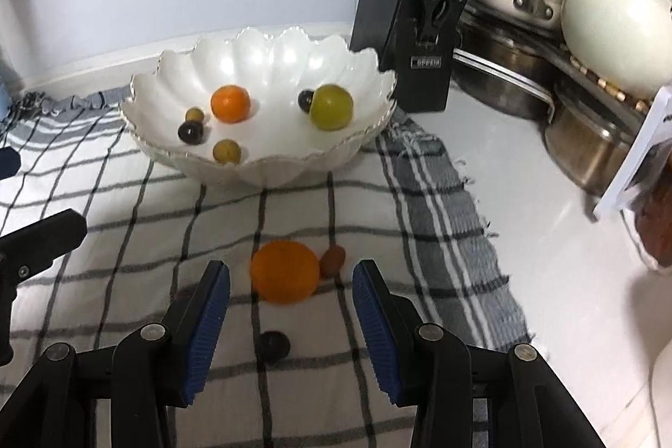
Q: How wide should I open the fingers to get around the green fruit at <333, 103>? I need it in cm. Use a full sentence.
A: The width across the green fruit at <333, 103> works out to 4.3 cm.
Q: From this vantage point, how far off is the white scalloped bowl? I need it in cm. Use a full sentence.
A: The z-distance from the camera to the white scalloped bowl is 34.0 cm.
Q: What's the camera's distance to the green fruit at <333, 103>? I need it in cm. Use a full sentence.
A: The green fruit at <333, 103> appears at a camera distance of 32.9 cm.
